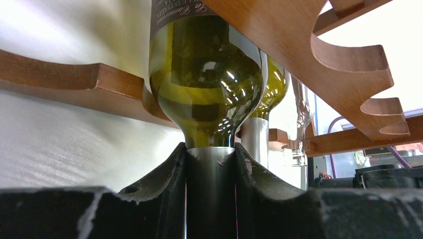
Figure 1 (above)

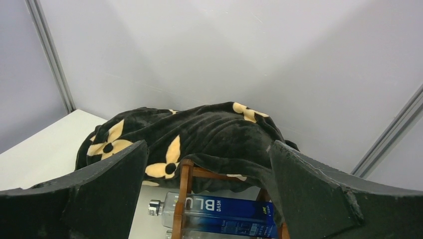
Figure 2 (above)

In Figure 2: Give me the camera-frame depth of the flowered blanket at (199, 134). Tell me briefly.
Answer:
Roughly 53.3 cm from the viewpoint.
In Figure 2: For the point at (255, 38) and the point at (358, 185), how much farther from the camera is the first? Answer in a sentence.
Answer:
It's 50.6 cm farther away.
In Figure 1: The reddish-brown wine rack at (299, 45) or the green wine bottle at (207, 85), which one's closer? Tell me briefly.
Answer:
The reddish-brown wine rack.
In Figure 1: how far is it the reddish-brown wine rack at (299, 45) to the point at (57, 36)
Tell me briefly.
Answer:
Approximately 14.8 cm.
